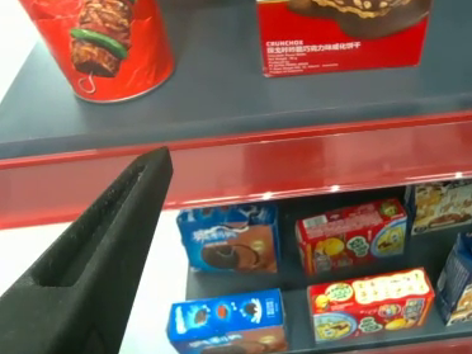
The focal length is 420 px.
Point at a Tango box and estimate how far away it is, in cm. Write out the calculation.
Pixel: (343, 4)
Edges: (258, 15), (428, 15)
Size in the image = 428 - 258 = 170 px
Real size ≈ 9.6 cm
Distance = focal length × real size / size in the image = 420 × 9.6 / 170 = 23.7 cm
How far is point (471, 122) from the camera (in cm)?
23.2
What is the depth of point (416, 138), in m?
0.235
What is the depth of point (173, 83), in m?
0.261
